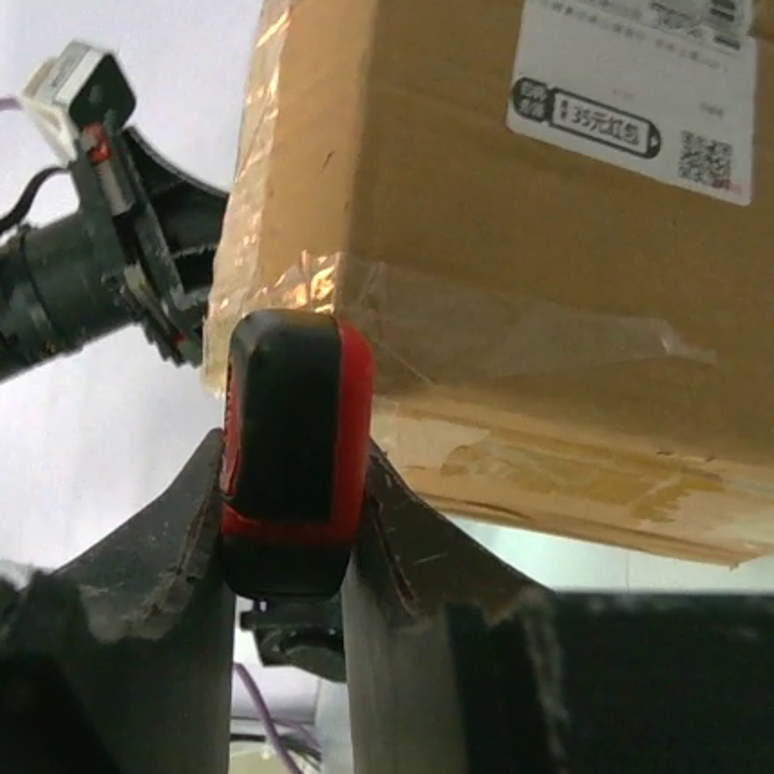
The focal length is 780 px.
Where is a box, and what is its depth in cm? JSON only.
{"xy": [666, 264], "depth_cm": 20.4}
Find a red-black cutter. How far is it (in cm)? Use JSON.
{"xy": [299, 357], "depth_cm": 10.0}
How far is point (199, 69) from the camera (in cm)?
80.6
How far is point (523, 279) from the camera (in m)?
0.196
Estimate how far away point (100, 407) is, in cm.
82.0
